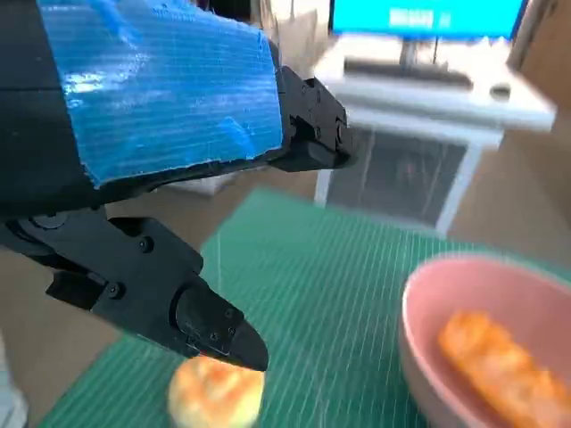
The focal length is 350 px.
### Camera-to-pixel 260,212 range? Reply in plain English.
The distance from the camera to pixel 260,212 is 544 millimeters.

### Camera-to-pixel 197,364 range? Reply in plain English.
The distance from the camera to pixel 197,364 is 282 millimeters.

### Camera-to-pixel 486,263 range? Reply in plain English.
The distance from the camera to pixel 486,263 is 333 millimeters.

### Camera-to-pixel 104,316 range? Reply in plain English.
The distance from the camera to pixel 104,316 is 75 millimeters.

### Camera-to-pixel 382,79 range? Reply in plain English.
The distance from the camera to pixel 382,79 is 1127 millimeters.

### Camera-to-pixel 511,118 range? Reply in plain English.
The distance from the camera to pixel 511,118 is 974 millimeters.

